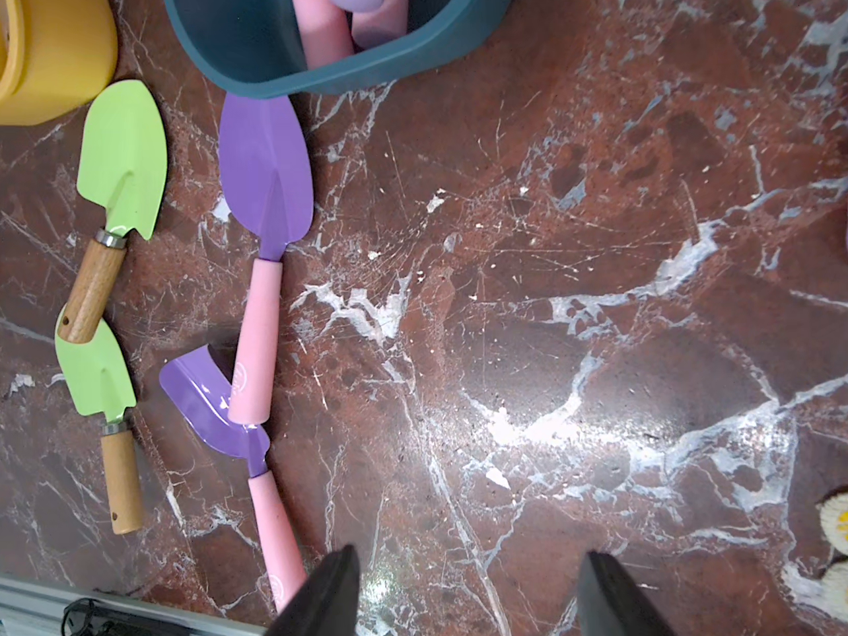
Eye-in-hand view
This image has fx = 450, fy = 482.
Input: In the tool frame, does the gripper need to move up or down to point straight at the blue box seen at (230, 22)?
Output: Move up.
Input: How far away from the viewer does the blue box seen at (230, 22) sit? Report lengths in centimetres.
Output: Roughly 22.3 centimeters.
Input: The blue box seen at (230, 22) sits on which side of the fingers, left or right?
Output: Left, I think.
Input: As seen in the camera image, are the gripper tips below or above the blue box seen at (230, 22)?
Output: The gripper tips appear below the blue box seen at (230, 22) in the camera image.
